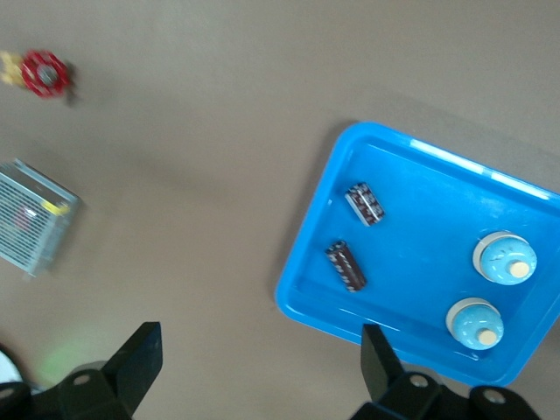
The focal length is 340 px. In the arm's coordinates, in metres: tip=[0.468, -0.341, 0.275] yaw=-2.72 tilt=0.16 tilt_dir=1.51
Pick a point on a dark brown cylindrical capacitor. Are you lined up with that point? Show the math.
Dark brown cylindrical capacitor: at (339, 254)
Where the gripper would land: (291, 212)
Gap right in the image ~ 0.059 m
Gap up in the image ~ -0.044 m
Image right, in the arm's axes = (cos(yaw), sin(yaw)) = (cos(-2.72), sin(-2.72)) = (-0.912, -0.409)
Image up, in the arm's axes = (-sin(yaw), cos(yaw)) = (0.409, -0.912)
Move = gap right * image right + gap up * image up = 0.059 * (-0.912, -0.409) + (-0.044) * (0.409, -0.912) = (-0.072, 0.016) m
Goal = tip + move = (0.468, -0.341) + (-0.072, 0.016) = (0.396, -0.325) m
Distance to move = sqrt((-0.072)**2 + 0.016**2) = 0.074 m
Lined up (within 0.02 m)? 0.074 >= 0.02, so no
